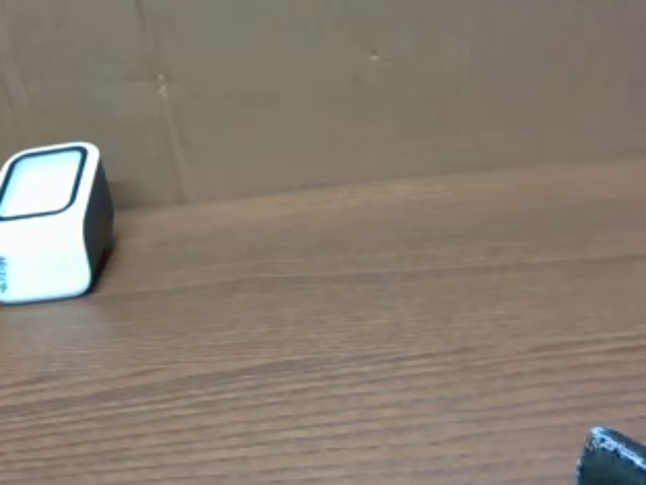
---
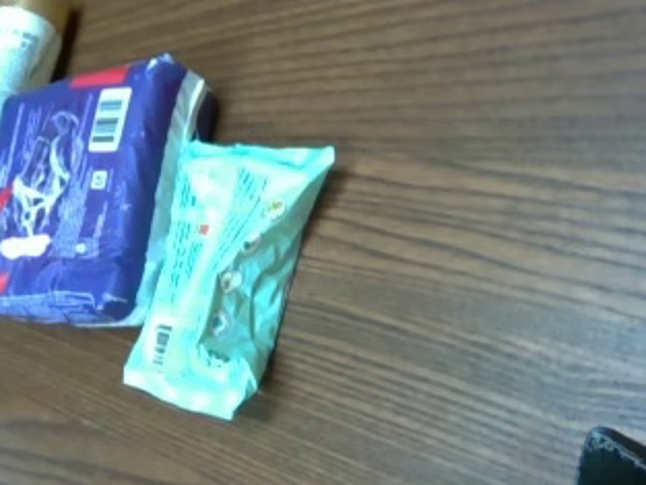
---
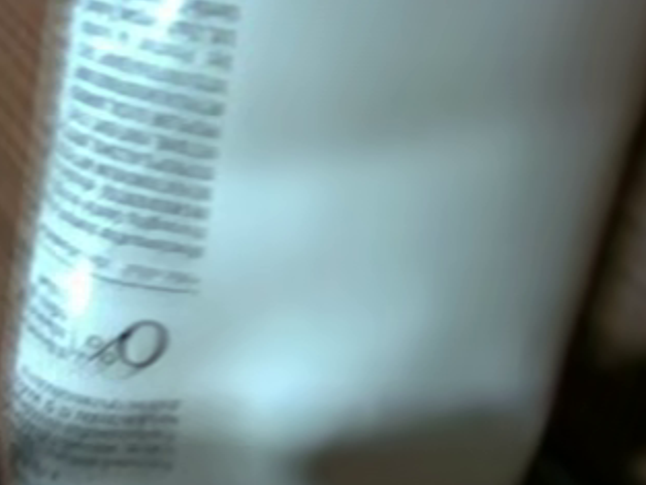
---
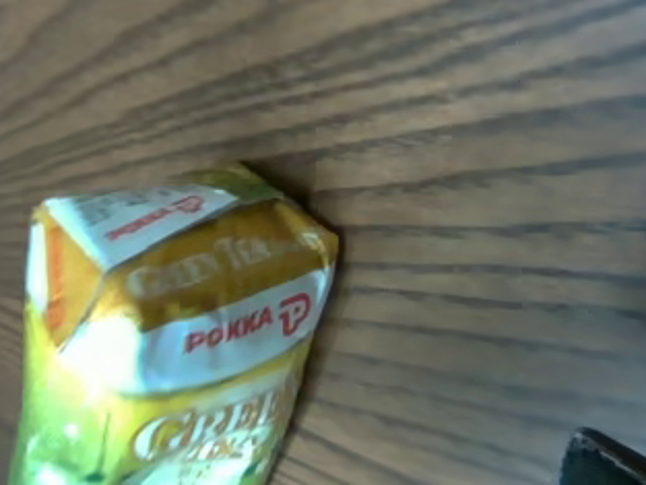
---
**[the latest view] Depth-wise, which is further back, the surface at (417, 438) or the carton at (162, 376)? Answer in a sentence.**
The more distant is the surface at (417, 438).

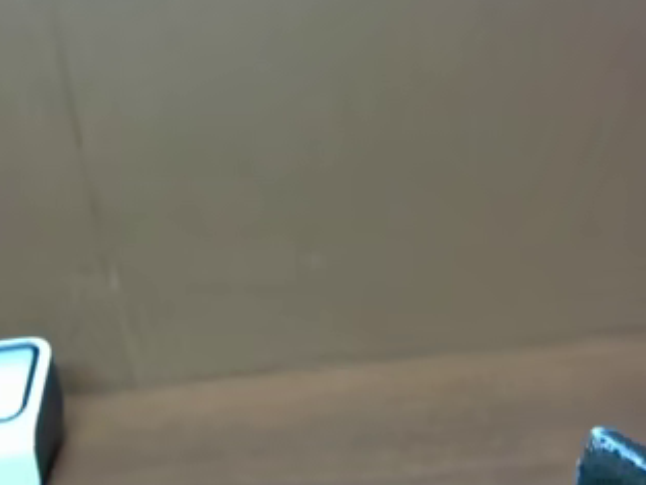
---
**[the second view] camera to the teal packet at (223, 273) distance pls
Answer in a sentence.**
I'd say 29.2 centimetres.

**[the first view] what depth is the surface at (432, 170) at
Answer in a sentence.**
I'd say 62.6 centimetres.

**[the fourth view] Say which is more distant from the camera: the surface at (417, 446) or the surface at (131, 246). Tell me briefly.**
Looks like the surface at (417, 446).

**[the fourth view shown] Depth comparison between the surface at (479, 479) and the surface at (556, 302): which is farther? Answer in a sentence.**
The surface at (479, 479) is further.

